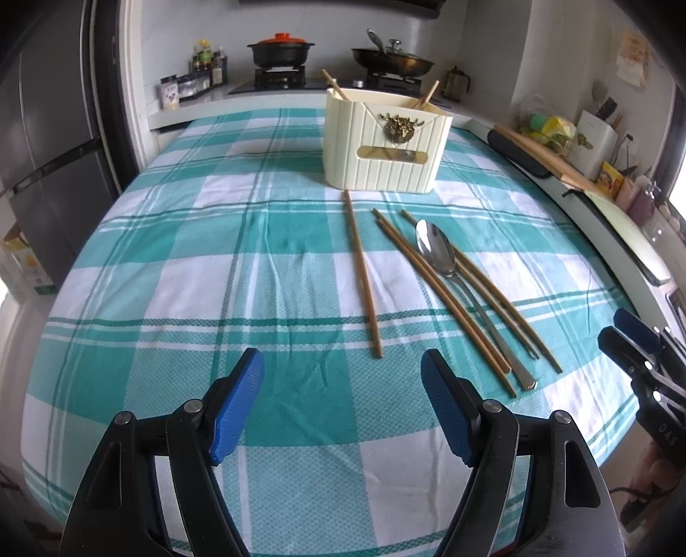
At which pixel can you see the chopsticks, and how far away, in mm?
(362, 274), 241 mm

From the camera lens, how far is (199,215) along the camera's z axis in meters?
0.285

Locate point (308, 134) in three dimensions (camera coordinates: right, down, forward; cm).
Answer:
(-6.9, -31.7, 49.6)

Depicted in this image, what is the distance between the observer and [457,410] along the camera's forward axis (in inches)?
2.87

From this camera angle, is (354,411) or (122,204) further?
(122,204)

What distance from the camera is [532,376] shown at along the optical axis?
0.182 meters

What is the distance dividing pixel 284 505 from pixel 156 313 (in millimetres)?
185

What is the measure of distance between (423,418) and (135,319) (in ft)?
0.824

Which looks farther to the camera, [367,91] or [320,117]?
[320,117]

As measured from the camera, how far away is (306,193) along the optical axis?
330mm

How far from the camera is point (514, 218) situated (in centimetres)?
36.0

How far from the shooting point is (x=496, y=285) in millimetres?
254

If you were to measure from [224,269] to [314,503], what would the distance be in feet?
0.682

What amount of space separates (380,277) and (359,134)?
0.585ft

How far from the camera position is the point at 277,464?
0.436 ft

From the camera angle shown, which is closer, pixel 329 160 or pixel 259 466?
pixel 259 466

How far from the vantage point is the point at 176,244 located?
0.250m

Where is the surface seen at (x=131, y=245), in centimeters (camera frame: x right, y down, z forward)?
(-25.3, -4.6, 24.5)
